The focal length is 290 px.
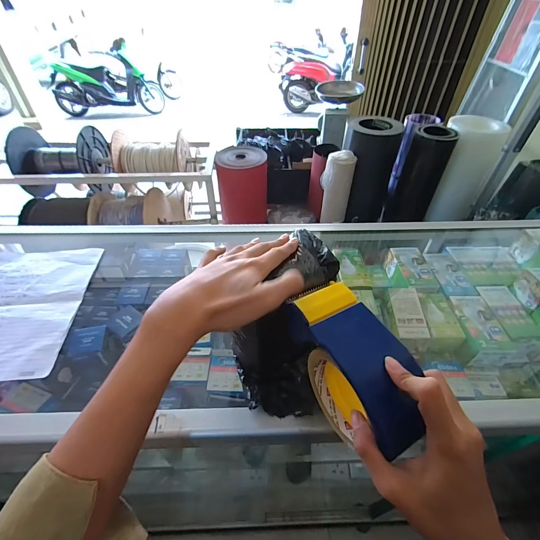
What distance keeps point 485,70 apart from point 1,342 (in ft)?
8.043

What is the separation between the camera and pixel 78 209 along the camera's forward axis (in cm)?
142.7

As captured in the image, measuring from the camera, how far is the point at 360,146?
4.255ft

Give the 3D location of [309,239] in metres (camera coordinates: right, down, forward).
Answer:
(0.043, -0.033, 0.321)

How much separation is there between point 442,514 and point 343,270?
1.471 feet

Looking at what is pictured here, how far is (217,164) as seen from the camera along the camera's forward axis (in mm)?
1373

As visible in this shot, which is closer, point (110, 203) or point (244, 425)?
point (244, 425)

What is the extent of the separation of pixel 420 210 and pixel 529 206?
0.474 m

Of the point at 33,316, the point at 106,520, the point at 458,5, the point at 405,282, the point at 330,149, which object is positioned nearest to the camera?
the point at 106,520

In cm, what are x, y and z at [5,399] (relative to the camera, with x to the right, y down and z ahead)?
(-43.3, 21.2, 48.1)

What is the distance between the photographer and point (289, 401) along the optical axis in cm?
34.0

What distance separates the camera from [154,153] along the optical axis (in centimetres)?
129.7

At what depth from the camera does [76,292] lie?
47.4 cm

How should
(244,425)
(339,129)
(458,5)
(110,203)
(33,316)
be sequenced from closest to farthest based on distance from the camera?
(244,425), (33,316), (110,203), (339,129), (458,5)

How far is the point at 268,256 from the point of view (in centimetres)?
27.1

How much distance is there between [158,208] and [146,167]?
18.6 centimetres

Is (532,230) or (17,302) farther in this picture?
(532,230)

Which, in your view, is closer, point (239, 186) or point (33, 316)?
point (33, 316)

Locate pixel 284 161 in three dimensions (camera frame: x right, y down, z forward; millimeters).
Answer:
(85, -621, 1680)

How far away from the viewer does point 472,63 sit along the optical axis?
2.132m

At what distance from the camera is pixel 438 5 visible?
1890mm

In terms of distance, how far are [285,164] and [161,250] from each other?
1221 mm

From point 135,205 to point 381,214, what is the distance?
1295 millimetres
